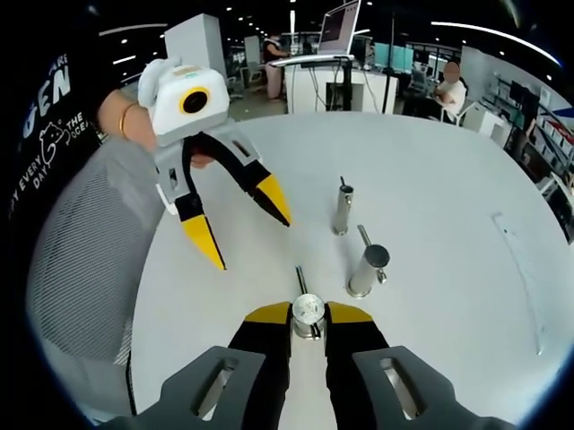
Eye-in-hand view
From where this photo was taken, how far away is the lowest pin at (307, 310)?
The camera sees the lowest pin at (307, 310) at a depth of 10.3 centimeters.
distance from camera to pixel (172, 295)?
Looking through the camera, pixel (172, 295) is about 17.0 centimeters away.
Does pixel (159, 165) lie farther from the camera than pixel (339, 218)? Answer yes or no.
no
